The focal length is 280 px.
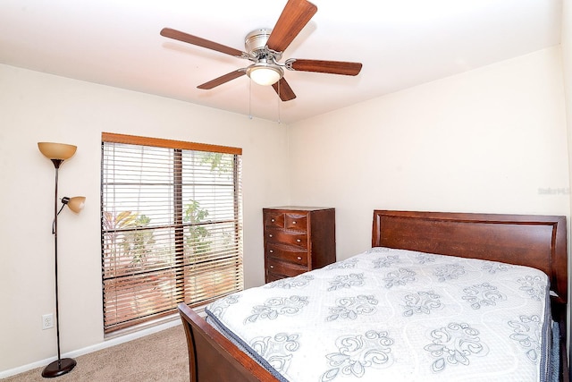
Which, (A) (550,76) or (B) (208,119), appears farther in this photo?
(B) (208,119)

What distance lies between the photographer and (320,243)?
11.1 ft

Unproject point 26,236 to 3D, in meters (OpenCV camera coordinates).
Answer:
(-2.16, 0.38, 2.32)

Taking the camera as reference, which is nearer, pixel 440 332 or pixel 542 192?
pixel 440 332

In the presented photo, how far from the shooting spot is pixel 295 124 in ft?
13.8

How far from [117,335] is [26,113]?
7.17 feet

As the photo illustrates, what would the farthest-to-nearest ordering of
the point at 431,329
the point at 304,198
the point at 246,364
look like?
the point at 304,198 > the point at 431,329 > the point at 246,364

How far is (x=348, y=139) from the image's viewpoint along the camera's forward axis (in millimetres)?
3498

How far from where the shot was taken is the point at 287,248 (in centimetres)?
350

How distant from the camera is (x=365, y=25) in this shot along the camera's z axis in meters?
1.80

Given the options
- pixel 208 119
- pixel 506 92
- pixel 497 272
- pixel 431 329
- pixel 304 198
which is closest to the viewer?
pixel 431 329

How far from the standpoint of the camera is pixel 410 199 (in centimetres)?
293

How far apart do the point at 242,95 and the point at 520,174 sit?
2657 millimetres

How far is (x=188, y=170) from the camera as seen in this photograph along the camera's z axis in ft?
10.8

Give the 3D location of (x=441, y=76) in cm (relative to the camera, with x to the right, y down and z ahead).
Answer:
(148, -108, 264)

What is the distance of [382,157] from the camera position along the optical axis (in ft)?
10.4

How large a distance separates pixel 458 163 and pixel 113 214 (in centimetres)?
339

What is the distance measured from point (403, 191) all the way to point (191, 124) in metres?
2.51

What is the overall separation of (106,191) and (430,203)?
3.22m

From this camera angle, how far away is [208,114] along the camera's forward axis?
342cm

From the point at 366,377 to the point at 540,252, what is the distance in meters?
2.06

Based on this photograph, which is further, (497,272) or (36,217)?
(36,217)

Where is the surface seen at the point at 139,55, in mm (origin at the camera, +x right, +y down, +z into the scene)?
(-1119, -1040, 2135)
